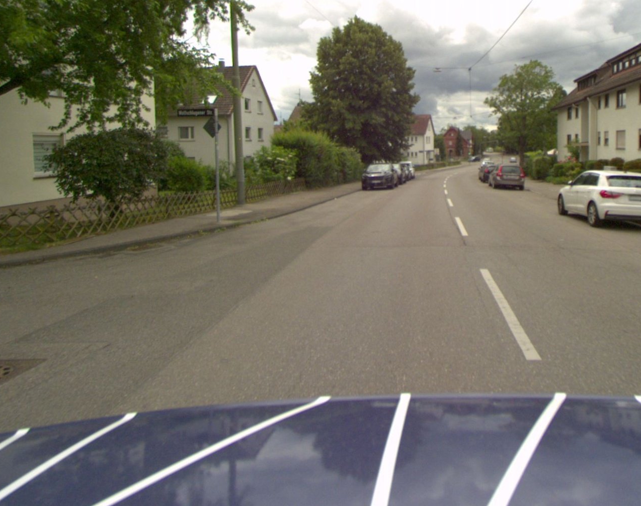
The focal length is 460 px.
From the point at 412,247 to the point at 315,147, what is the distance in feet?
56.9

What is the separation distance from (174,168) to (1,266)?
22.5ft

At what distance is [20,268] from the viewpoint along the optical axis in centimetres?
917

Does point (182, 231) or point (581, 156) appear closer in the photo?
point (182, 231)

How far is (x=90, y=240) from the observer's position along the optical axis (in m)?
11.0

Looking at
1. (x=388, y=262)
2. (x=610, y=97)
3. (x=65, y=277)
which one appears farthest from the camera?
(x=610, y=97)

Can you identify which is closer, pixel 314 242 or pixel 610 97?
pixel 314 242

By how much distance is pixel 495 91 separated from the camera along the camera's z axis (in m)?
47.2

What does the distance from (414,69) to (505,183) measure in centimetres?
2305

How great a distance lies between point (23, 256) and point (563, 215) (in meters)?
11.5

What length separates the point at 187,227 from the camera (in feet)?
41.1

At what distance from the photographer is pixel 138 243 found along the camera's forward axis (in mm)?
10775

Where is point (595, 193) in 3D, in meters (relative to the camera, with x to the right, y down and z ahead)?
(6.59, -1.31, 9.87)

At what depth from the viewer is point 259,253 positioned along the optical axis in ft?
30.1

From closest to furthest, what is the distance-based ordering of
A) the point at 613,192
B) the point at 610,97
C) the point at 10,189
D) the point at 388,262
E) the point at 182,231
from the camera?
1. the point at 388,262
2. the point at 613,192
3. the point at 182,231
4. the point at 10,189
5. the point at 610,97

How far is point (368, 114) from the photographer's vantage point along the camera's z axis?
4085cm

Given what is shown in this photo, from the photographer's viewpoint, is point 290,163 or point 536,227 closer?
point 536,227

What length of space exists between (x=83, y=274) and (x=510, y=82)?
51.9 meters

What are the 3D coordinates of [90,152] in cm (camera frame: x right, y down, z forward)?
(-501, -235, 1123)

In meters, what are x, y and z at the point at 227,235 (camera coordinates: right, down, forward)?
(-2.11, -0.49, 11.84)

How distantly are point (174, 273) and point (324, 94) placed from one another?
3801cm

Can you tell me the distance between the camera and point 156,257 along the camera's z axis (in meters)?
9.70

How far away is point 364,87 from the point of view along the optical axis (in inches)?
1815
